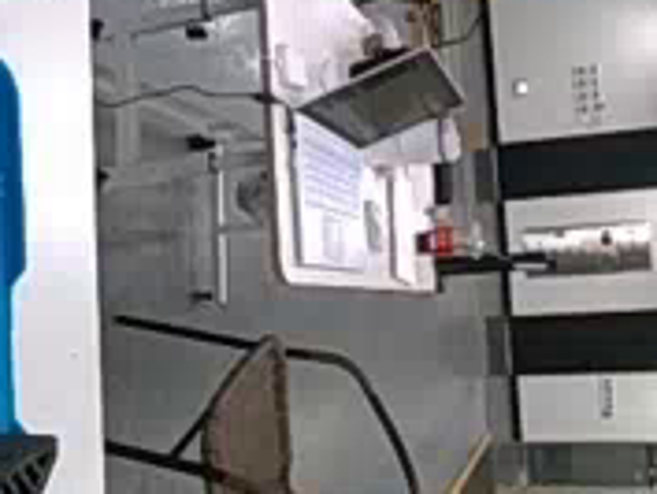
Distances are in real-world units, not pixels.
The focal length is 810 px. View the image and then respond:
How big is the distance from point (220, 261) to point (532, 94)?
6502 millimetres

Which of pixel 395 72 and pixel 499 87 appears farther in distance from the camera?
pixel 499 87

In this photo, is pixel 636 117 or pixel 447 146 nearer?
pixel 447 146

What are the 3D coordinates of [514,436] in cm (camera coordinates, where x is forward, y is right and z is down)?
(912.7, 209.1, 212.3)

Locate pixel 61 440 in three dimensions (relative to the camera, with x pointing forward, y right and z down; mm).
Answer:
(585, -190, 137)

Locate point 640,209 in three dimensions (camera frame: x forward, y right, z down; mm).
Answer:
(8208, 3211, -386)

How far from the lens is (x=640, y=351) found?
8636mm

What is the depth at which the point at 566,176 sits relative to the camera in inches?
327.05

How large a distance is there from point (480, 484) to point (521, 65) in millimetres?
4171

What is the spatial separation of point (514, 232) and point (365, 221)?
23.620 feet

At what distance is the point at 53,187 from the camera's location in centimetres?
59.2

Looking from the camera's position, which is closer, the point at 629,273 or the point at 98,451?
the point at 98,451

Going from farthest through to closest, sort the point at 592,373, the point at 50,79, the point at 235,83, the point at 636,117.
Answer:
the point at 592,373
the point at 636,117
the point at 235,83
the point at 50,79

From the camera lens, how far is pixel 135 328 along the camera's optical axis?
2.108m

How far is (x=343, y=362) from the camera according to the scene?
1.890m

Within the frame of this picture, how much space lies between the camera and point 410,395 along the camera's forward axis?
528.4 cm

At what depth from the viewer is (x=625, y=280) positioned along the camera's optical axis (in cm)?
845.3

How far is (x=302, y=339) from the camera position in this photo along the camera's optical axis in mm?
3335

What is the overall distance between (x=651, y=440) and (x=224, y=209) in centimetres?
763.6

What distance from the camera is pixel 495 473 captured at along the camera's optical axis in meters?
8.422

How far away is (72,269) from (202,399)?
1.875m

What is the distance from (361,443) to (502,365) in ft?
16.390

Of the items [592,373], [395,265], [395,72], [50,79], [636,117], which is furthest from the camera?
[592,373]
